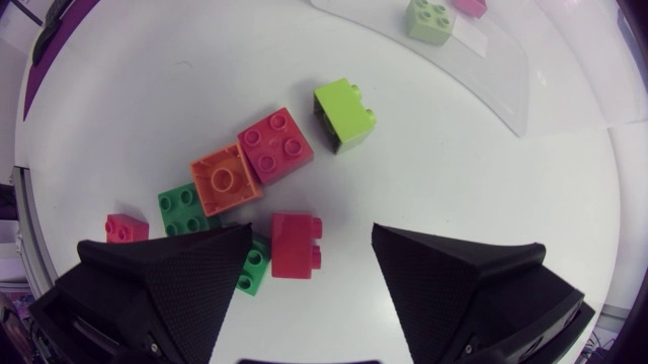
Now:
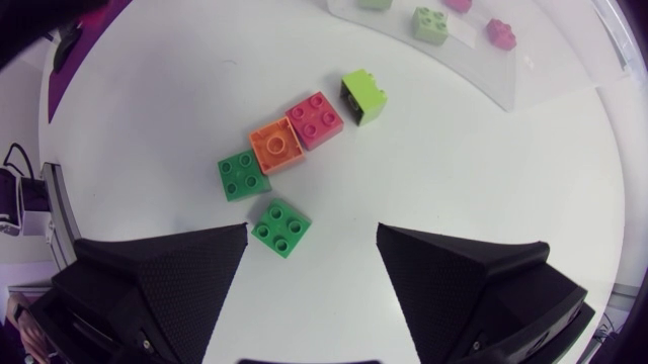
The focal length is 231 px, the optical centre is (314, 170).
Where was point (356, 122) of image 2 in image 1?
[333, 150]
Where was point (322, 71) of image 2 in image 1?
[294, 77]
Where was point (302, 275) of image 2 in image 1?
[260, 328]
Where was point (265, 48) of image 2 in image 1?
[227, 46]
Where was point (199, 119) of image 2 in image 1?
[147, 135]
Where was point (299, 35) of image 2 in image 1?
[269, 31]
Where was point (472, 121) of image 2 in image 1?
[479, 150]
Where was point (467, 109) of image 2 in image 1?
[474, 134]
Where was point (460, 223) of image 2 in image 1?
hidden
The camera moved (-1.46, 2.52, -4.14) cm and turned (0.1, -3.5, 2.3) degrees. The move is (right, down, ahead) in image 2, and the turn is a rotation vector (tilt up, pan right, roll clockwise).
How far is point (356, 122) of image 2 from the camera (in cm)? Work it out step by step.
Match in image 1: (333, 150)
Lens distortion: small
With the camera's turn undone = (333, 150) rotated by (-0.1, 3.5, -2.3) degrees = (346, 149)
Shift in y = 149 - 122 = 27 px
Pixels from centre = 149 - 170 = -21 px
Depth = (focal length × move down - pixels from centre × move ahead) / shift = (231 × 2.52 - (-21) × (-4.14)) / 27 = (582.12 - 86.94) / 27 = 495.18 / 27 = 18.3 cm
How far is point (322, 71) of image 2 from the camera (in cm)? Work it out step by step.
Match in image 1: (294, 77)
Lens distortion: too large to triangulate
Depth by eye ≈ 18.8 cm
